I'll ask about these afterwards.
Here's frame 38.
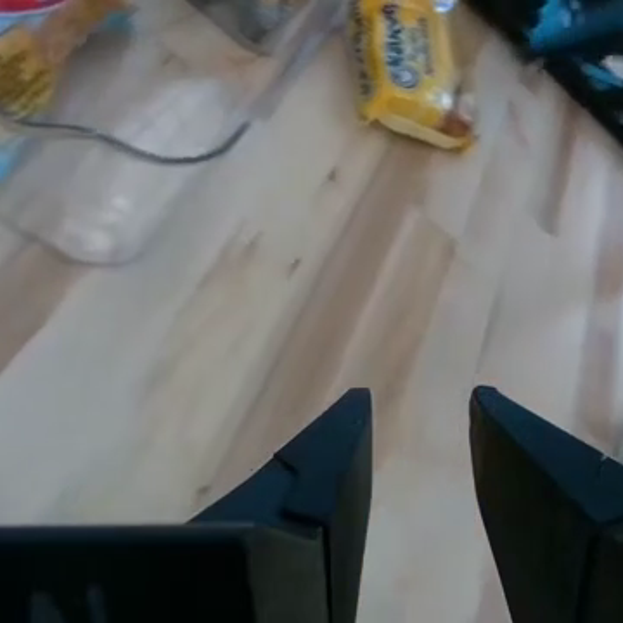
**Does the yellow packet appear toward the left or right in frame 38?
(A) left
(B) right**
B

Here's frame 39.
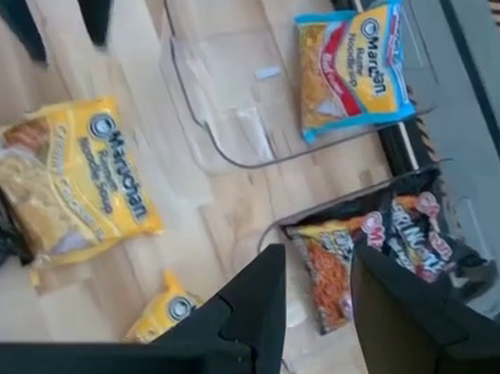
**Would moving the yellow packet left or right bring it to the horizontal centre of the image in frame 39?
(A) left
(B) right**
B

